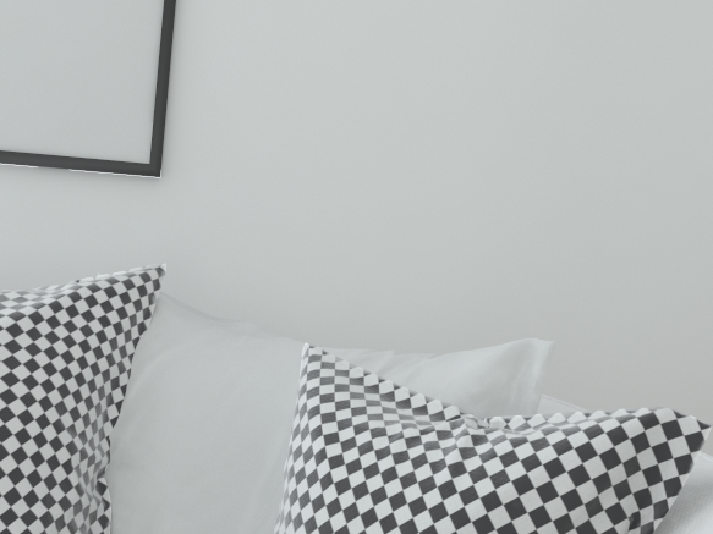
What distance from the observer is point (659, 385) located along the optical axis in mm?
1897

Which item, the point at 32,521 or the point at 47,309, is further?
the point at 47,309

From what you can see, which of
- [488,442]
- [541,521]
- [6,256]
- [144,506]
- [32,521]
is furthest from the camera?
[6,256]

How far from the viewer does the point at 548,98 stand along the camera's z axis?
1855 mm

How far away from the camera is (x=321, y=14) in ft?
5.85

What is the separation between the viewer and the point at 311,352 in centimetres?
119

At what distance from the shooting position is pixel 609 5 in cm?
187

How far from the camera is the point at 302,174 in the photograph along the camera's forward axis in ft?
5.85

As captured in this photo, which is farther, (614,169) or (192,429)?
(614,169)

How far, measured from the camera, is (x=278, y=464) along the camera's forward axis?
124cm

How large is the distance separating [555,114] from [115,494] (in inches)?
39.6

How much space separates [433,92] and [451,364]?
71 centimetres

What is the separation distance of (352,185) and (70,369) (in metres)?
0.69

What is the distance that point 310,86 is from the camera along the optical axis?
1783 millimetres

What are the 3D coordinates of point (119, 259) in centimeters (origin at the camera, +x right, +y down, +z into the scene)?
(-38, -1, 173)

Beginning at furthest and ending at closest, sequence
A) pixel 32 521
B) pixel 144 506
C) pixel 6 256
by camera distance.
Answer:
pixel 6 256
pixel 144 506
pixel 32 521

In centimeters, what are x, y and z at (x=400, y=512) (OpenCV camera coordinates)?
(4, 21, 97)

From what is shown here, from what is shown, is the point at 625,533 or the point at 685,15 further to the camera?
the point at 685,15

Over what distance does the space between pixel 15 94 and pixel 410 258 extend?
689 millimetres

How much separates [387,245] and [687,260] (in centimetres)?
54

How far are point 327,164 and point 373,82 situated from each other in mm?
160

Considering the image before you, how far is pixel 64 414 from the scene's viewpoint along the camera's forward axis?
4.01ft

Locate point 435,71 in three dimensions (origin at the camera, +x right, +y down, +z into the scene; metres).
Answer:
(0.13, -0.33, 1.82)
